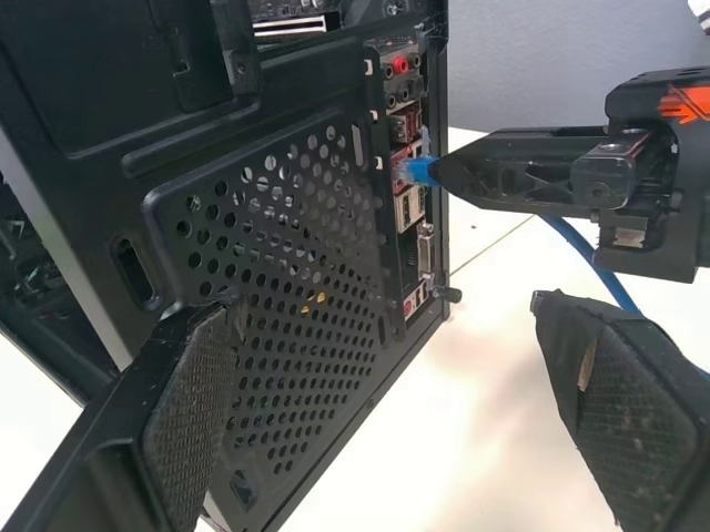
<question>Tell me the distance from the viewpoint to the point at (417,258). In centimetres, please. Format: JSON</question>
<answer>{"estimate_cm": 25.3}</answer>
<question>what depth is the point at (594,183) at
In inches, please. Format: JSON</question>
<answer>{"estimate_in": 5.1}</answer>
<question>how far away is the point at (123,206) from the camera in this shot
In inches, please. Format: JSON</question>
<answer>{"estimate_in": 4.4}</answer>
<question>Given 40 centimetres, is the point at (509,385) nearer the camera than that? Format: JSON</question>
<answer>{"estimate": true}</answer>
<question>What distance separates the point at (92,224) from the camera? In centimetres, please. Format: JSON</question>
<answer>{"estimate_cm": 10.7}</answer>
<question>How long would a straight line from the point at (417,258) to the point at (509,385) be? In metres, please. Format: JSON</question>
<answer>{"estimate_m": 0.091}</answer>
